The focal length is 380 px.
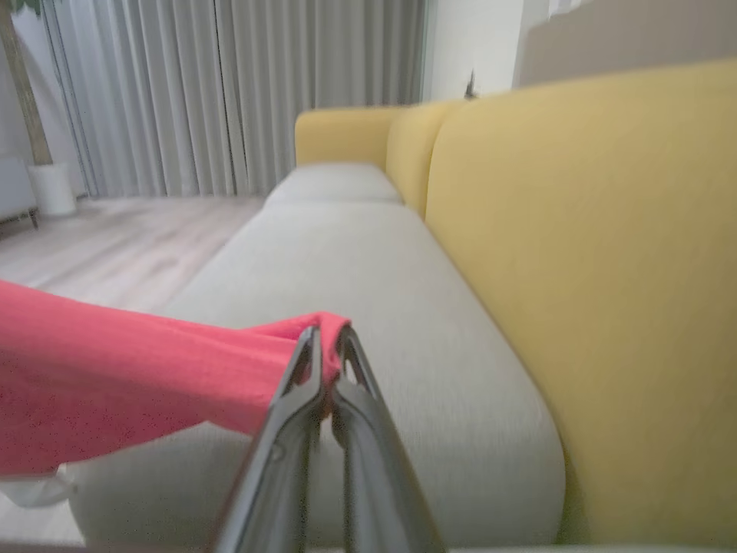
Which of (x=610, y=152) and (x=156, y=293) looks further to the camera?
(x=156, y=293)

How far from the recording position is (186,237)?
2.12m

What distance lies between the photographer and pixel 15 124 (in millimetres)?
2445

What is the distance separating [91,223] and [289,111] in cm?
173.3

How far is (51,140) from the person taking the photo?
9.106 feet

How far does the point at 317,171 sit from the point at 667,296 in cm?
193.2

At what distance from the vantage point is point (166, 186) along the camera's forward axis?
3246 millimetres

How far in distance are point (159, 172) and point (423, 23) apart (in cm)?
244.0

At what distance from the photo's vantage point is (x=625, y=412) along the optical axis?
368 mm

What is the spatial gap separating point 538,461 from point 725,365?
0.18m

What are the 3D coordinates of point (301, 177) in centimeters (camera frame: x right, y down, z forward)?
(-34.3, -50.2, 193.3)

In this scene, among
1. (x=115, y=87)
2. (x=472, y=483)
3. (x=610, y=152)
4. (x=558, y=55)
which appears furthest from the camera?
(x=115, y=87)

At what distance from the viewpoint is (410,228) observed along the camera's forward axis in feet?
3.34

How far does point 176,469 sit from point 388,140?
7.407 feet

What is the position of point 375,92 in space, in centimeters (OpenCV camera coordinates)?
(4.1, -145.4, 313.6)

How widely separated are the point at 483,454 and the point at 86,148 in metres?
3.95

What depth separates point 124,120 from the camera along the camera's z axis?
119.68 inches

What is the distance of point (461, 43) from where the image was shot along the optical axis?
2043 mm

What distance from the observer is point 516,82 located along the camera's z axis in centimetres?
140.0

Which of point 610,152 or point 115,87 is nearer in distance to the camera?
point 610,152

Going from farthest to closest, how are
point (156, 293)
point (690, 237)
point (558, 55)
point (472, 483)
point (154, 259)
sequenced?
point (154, 259) > point (156, 293) > point (558, 55) > point (472, 483) > point (690, 237)

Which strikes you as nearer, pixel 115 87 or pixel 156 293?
pixel 156 293

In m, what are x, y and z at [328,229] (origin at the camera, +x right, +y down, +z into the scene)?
(-0.101, -0.118, 0.958)
